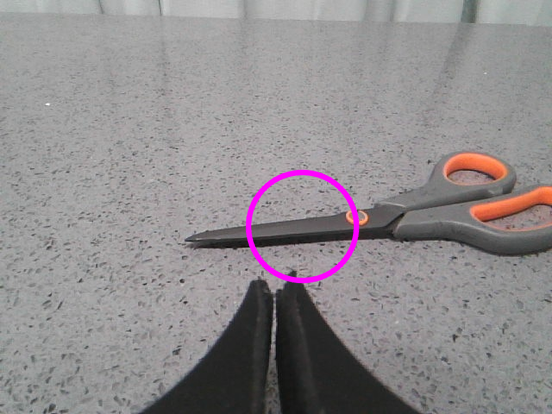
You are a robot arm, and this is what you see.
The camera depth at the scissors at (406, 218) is 20.9 cm.
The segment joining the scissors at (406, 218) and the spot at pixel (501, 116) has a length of 17.5 cm.
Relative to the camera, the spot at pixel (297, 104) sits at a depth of 34.0 cm.
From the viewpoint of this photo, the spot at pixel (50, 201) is 22.7 cm away.
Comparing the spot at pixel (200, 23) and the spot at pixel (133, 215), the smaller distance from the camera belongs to the spot at pixel (133, 215).
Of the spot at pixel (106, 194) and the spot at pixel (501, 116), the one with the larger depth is the spot at pixel (501, 116).
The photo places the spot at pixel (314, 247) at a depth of 20.3 cm.
